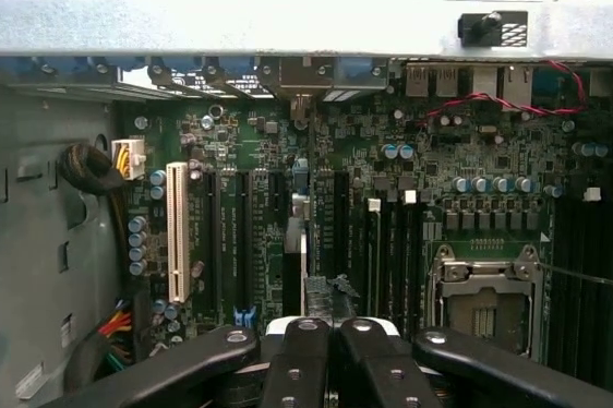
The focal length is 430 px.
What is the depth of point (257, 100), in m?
0.27
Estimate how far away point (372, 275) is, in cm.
27.5
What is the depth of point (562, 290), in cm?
28.0
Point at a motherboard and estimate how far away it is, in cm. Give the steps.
Position in the image: (412, 191)
Opposite edges: (128, 200), (554, 213)
Span in the image = sqrt((554 - 128)^2 + (213 - 200)^2) = 426 px
True span ≈ 27.5 cm
Depth = focal length * true span / span in the image = 430 * 27.5 / 426 = 27.8 cm
